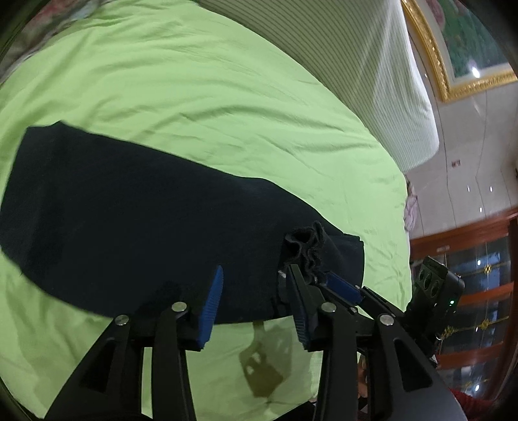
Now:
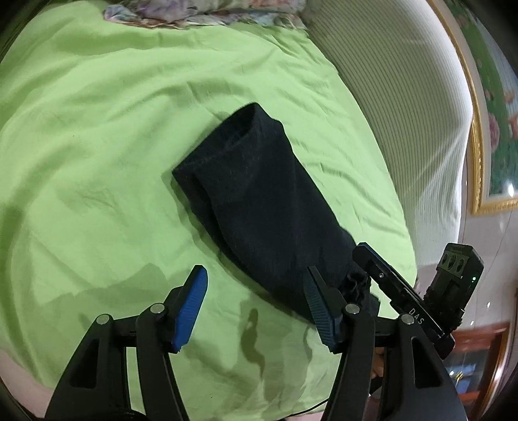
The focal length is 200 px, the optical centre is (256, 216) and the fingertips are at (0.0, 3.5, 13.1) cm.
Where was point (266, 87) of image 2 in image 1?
[79, 79]
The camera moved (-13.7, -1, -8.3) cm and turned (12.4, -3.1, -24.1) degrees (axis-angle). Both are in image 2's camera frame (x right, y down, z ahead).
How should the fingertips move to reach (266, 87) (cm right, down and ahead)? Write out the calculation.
Same point in image 1: (79, 79)
Lens distortion: too large to triangulate
Depth ≈ 24.8 cm
Right of the camera ≈ 1.4 cm
Down from the camera ≈ -19.0 cm
From the fingertips = (right, down, depth) - fingertips = (1.4, -19.0, 24.8) - (0.0, 3.5, 13.1) = (1.4, -22.5, 11.7) cm
Is that point where the fingertips would close? no
